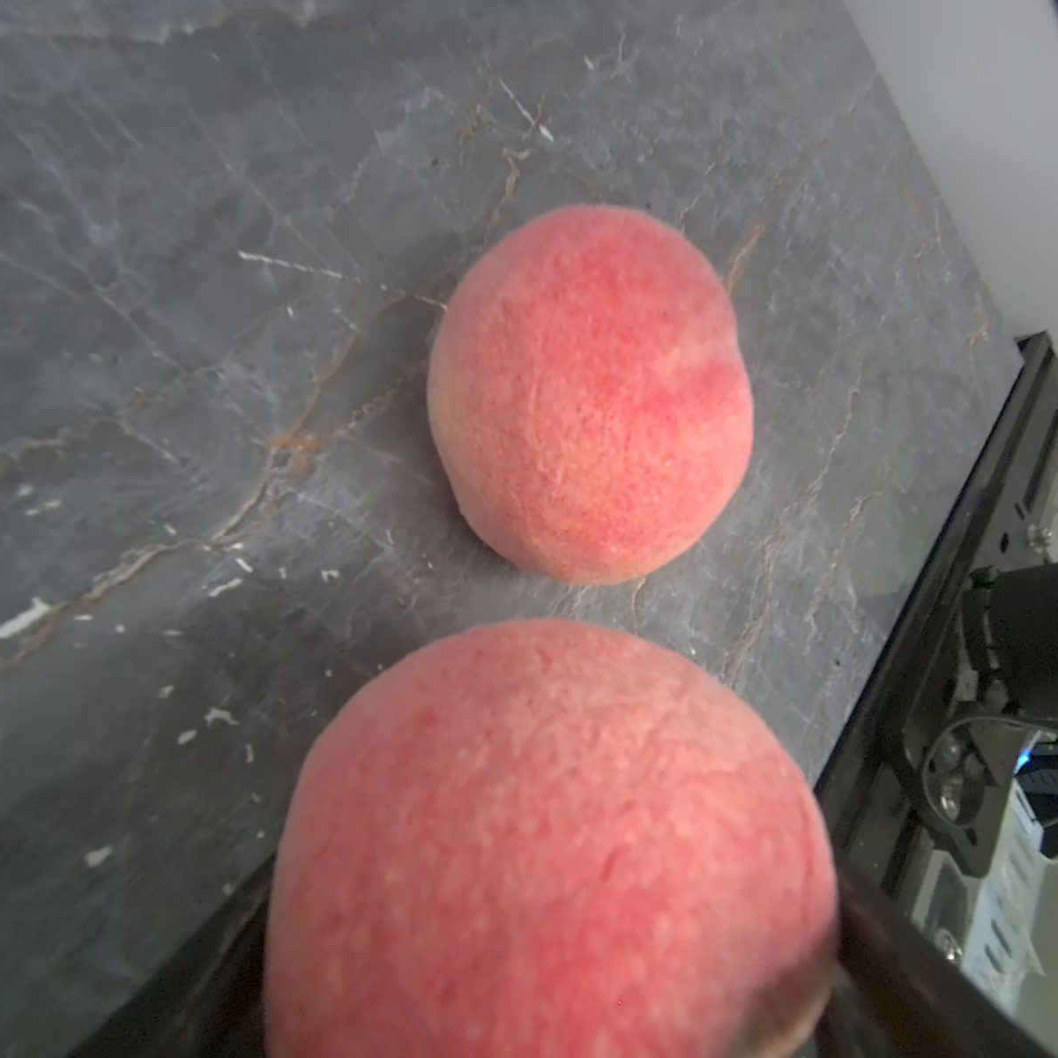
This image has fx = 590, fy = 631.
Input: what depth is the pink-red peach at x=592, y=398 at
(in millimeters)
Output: 108
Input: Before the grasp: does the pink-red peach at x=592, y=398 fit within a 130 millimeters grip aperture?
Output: yes
